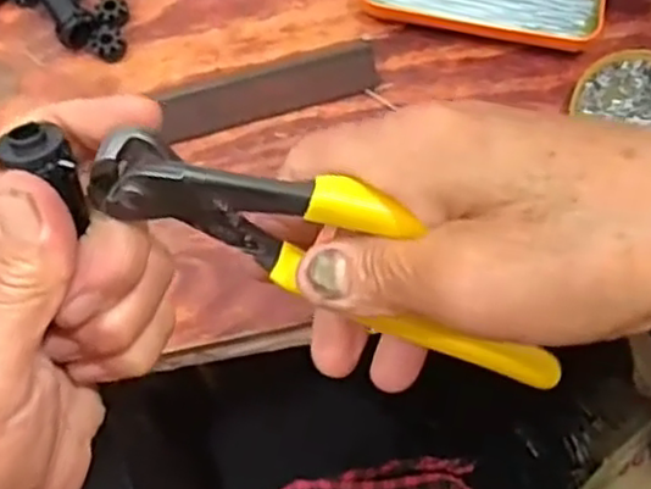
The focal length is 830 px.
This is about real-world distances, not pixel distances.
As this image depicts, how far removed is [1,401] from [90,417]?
2.32 inches

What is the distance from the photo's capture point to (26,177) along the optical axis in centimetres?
22.0

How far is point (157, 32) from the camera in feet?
1.636

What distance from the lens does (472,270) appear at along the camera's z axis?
0.633 ft

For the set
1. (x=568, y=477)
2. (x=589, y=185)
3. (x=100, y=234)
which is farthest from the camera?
(x=568, y=477)

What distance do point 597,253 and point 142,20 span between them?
389mm

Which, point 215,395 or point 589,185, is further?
point 215,395

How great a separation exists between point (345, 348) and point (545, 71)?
0.946 feet

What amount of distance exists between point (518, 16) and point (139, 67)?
0.227 m

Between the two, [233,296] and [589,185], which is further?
[233,296]

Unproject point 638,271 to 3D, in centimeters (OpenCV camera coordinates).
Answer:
(6.8, 0.6, 17.7)

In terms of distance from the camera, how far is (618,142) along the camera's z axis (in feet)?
0.603

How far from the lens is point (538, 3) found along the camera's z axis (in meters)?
0.496

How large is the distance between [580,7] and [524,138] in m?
0.336

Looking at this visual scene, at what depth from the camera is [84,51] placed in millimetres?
493

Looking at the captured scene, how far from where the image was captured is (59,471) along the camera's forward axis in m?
0.264

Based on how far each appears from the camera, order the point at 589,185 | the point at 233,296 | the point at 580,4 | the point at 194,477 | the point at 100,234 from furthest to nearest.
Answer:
the point at 194,477, the point at 580,4, the point at 233,296, the point at 100,234, the point at 589,185

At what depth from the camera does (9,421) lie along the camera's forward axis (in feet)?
0.739

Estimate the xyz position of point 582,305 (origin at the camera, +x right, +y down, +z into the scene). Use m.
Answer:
(0.058, 0.014, 0.183)

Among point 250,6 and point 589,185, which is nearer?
point 589,185

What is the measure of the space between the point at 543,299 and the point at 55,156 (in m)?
0.134

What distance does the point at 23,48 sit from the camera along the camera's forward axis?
1.632 ft

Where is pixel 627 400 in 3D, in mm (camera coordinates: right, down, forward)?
(409, 211, 1103)
